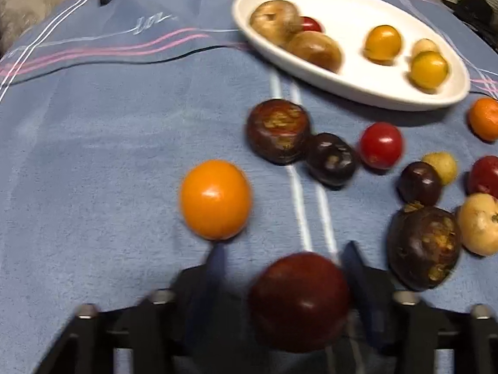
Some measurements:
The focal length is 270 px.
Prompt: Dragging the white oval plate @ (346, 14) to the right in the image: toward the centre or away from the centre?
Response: away from the centre

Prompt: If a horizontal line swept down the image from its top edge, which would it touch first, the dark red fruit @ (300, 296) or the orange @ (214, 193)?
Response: the orange

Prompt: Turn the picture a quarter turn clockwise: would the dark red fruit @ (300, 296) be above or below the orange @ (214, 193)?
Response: below

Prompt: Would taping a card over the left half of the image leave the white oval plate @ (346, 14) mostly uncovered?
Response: yes

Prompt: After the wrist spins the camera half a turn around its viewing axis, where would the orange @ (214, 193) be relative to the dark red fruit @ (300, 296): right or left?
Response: right

